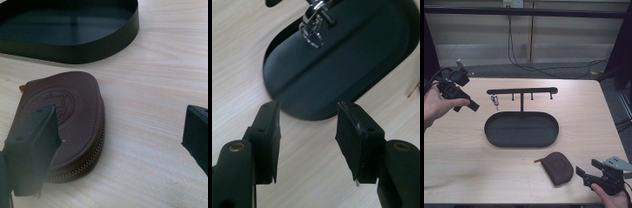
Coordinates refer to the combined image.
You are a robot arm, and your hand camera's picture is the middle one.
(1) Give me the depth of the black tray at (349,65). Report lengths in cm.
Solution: 33
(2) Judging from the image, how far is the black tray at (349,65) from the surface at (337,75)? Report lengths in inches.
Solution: 1
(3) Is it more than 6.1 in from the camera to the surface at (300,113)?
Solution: Yes
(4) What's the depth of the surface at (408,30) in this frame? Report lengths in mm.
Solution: 370
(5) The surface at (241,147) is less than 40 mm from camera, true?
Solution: No
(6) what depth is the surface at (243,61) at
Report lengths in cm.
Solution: 29
